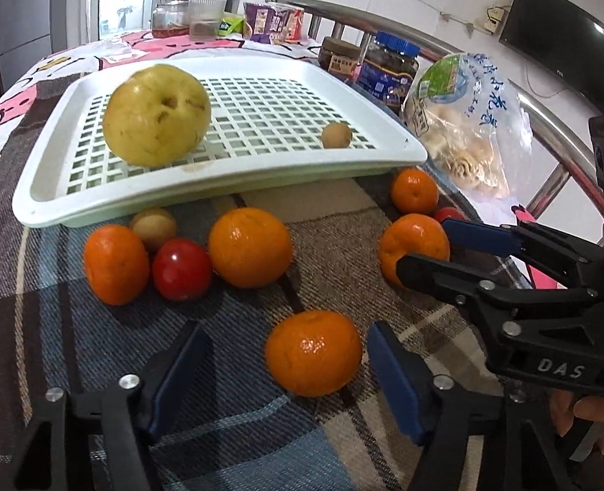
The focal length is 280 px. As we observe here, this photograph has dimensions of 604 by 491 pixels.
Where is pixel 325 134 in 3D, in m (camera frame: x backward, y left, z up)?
(-0.215, -0.020, 0.090)

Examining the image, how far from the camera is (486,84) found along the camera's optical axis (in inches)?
8.62

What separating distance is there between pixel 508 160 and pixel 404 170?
167 mm

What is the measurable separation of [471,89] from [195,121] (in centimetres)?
28.2

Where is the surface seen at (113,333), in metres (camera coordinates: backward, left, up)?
(-0.106, 0.088, -0.041)

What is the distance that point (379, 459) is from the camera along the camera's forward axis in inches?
3.86

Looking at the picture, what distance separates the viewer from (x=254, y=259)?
12.2cm

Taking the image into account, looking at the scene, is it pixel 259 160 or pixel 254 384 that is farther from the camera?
pixel 259 160

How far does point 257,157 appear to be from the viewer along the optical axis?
152mm

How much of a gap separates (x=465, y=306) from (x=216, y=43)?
65.4cm

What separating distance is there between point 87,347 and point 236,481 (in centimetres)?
9.0

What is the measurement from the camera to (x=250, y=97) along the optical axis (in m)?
0.269

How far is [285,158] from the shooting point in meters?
0.158

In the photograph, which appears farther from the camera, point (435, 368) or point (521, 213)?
point (521, 213)

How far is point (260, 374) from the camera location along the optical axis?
0.115m

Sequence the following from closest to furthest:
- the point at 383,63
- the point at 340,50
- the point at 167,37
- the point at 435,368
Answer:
the point at 435,368 < the point at 383,63 < the point at 340,50 < the point at 167,37

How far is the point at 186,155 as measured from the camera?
0.595 ft

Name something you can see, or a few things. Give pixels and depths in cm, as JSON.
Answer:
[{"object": "small brown fruit", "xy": [336, 135], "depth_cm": 21.2}, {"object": "white slotted tray", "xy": [221, 171], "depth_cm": 13.9}, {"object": "plaid cloth", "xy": [244, 439], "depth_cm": 9.4}, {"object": "large yellow pear", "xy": [157, 115], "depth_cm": 12.4}]
